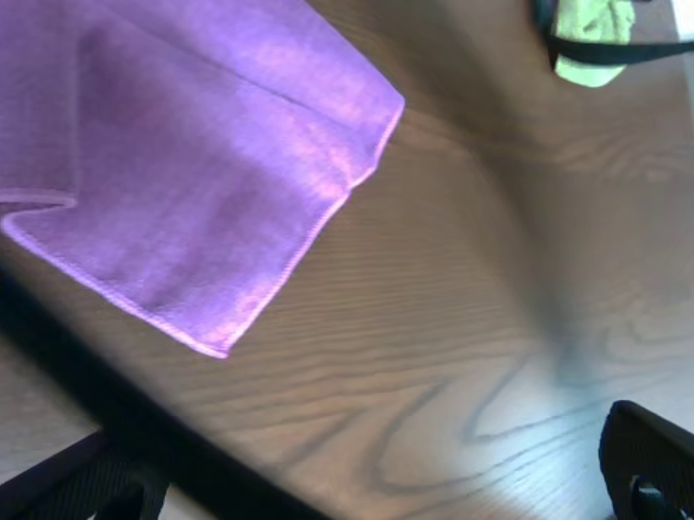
Q: Depth of the point at (594, 113) minus depth of the point at (513, 87) in centimetres? Roughly is fine.
A: ~10 cm
Q: Distance from camera: which is greater, the point at (558, 230) or the point at (660, 257)?
A: the point at (660, 257)
Q: Report the depth value at the point at (522, 200). Give it in centimetres. Roughly is fine.
A: ~44 cm
Q: Can you tell how far the point at (258, 317) is from the camera in centimetres? Roughly is fine.
A: ~27 cm
